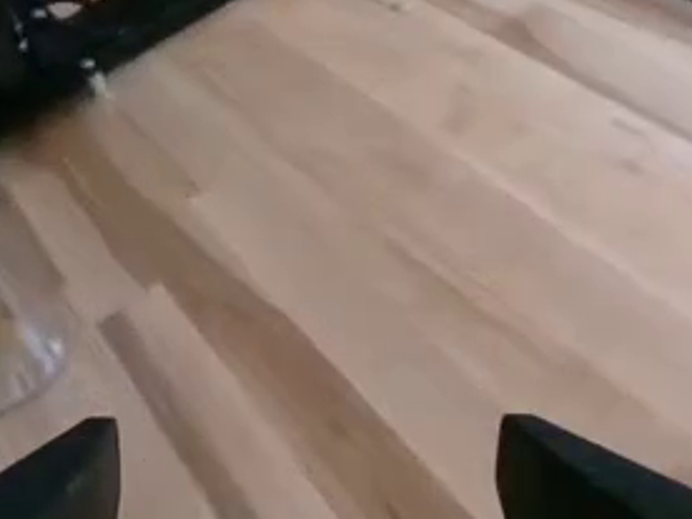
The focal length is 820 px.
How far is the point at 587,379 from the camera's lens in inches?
14.67

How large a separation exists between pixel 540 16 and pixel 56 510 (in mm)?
536

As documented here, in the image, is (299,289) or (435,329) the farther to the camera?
(299,289)

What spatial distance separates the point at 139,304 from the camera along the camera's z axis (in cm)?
45.1

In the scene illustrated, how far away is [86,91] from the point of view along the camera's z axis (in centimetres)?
60.5

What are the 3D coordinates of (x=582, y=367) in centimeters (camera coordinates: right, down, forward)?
(10.5, 4.9, 37.8)

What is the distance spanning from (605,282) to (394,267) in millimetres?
102

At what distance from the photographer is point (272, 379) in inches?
15.77

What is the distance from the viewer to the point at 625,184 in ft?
1.46

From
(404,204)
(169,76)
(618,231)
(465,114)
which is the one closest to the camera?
(618,231)

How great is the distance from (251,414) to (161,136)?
0.24 m

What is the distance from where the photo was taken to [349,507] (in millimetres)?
349

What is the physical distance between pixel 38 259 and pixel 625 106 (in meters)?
0.36

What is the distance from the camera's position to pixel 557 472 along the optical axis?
0.295ft

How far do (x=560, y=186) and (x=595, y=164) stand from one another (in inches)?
0.95

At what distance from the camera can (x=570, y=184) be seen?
1.486 feet

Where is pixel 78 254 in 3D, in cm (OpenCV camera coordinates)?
(-16.6, -0.3, 48.9)

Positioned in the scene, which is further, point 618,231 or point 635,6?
point 635,6

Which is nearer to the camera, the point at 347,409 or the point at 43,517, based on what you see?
the point at 43,517

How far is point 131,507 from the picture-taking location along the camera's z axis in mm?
366

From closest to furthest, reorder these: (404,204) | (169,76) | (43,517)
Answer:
(43,517)
(404,204)
(169,76)

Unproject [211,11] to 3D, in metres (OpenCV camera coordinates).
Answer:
(-0.108, -0.195, 0.644)

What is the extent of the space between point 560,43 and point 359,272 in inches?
8.25
